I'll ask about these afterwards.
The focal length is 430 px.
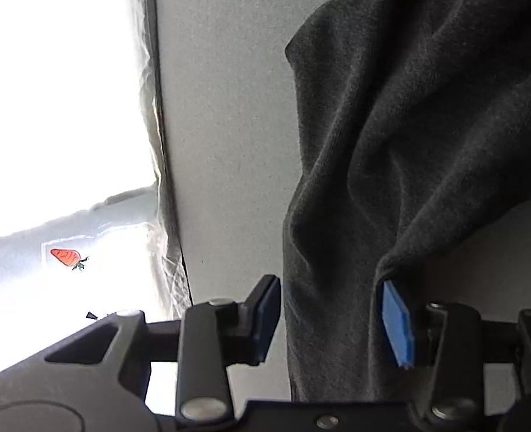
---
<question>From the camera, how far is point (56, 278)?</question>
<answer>Approx. 422 mm</answer>
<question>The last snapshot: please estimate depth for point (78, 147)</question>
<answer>Approx. 368 mm</answer>
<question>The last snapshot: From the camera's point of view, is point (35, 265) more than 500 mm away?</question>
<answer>Nope</answer>
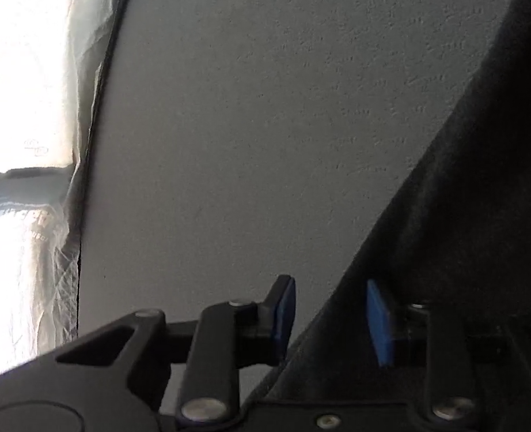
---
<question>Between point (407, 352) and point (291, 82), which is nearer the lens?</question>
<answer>Point (407, 352)</answer>
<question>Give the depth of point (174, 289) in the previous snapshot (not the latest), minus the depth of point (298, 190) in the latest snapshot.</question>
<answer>359 mm</answer>
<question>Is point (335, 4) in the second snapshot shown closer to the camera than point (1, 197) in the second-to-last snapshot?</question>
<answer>Yep</answer>
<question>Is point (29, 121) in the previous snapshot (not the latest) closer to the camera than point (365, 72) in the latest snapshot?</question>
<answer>Nope</answer>
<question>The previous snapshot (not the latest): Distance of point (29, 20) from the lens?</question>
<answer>Approx. 287 mm</answer>
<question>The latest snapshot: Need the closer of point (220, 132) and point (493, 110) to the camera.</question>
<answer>Point (493, 110)</answer>
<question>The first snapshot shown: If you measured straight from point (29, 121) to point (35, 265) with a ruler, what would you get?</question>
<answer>Approx. 151 mm</answer>
